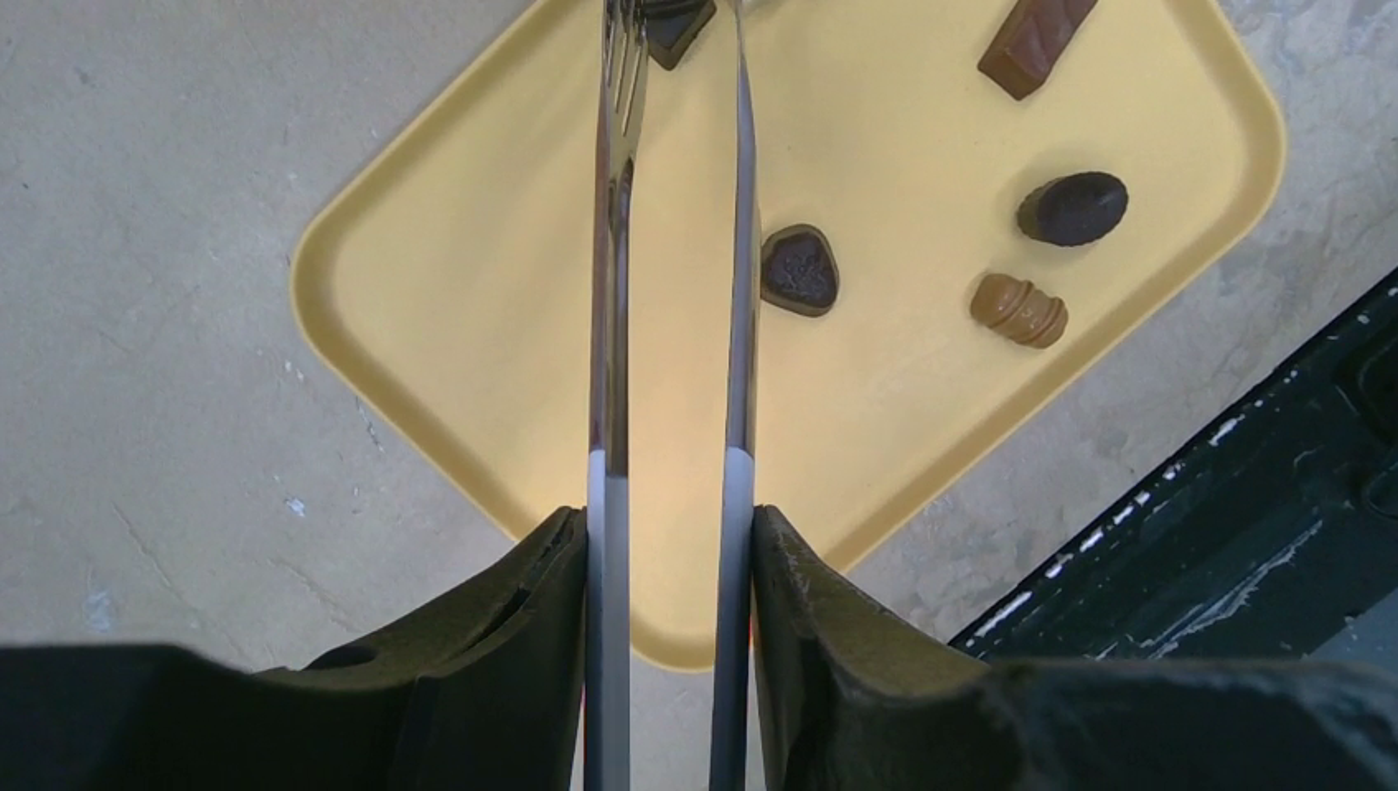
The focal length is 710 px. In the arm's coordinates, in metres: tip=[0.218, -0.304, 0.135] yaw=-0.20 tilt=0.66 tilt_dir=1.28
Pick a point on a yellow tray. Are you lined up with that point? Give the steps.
Yellow tray: pixel (444, 256)
Going straight down, the gripper lands at: (665, 413)
Error right in the picture ≈ -0.077 m
Error up in the picture ≈ 0.057 m
Picture right, in the arm's axes = (cos(yaw), sin(yaw)) = (cos(-0.20), sin(-0.20)) = (0.980, -0.199)
Picture up, in the arm's axes = (-sin(yaw), cos(yaw)) = (0.199, 0.980)
Move = error right · picture right + error up · picture up = -0.077 · (0.980, -0.199) + 0.057 · (0.199, 0.980) = (-0.064, 0.071) m
New position = tip + move = (0.218, -0.304) + (-0.064, 0.071) = (0.154, -0.233) m
Distance to move = √((-0.064)² + 0.071²) = 0.096 m
Lined up (within 0.02 m)? 0.096 ≥ 0.02, so no
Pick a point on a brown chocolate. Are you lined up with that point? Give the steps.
Brown chocolate: pixel (1026, 313)
Going straight down, the gripper lands at: (665, 413)
Error right in the picture ≈ 0.129 m
Error up in the picture ≈ 0.037 m
Picture right, in the arm's axes = (cos(yaw), sin(yaw)) = (cos(-0.20), sin(-0.20)) = (0.980, -0.199)
Picture up, in the arm's axes = (-sin(yaw), cos(yaw)) = (0.199, 0.980)
Move = error right · picture right + error up · picture up = 0.129 · (0.980, -0.199) + 0.037 · (0.199, 0.980) = (0.134, 0.011) m
New position = tip + move = (0.218, -0.304) + (0.134, 0.011) = (0.352, -0.293) m
Distance to move = √(0.134² + 0.011²) = 0.134 m
Lined up (within 0.02 m)? 0.134 ≥ 0.02, so no
